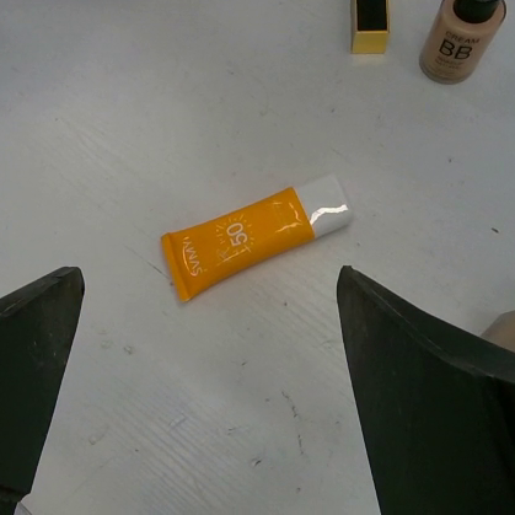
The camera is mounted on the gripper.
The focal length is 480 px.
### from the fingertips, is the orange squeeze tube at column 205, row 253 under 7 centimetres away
no

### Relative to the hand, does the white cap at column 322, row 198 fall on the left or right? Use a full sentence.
The white cap at column 322, row 198 is positioned to the gripper's right.

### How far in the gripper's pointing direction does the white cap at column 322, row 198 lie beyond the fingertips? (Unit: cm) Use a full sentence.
Moving straight along its axis, the tool tip reaches the level of the white cap at column 322, row 198 after 11.6 centimetres.

